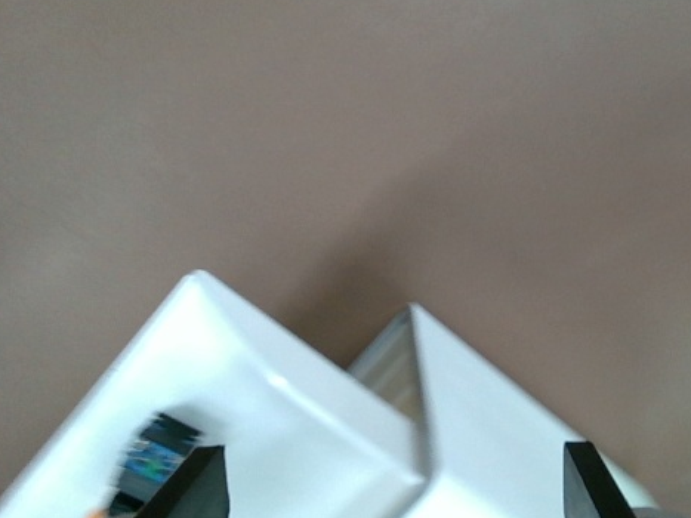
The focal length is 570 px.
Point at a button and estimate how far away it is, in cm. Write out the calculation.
Position in the image: (156, 458)
Opposite edges: (109, 506), (184, 422)
Span in the image = sqrt((184 - 109)^2 + (506 - 422)^2) = 113 px
Physical span ≈ 6.6 cm
Depth = focal length * physical span / span in the image = 570 * 6.6 / 113 = 33.3 cm
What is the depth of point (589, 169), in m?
0.556
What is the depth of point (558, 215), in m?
0.566
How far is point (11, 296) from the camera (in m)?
0.548
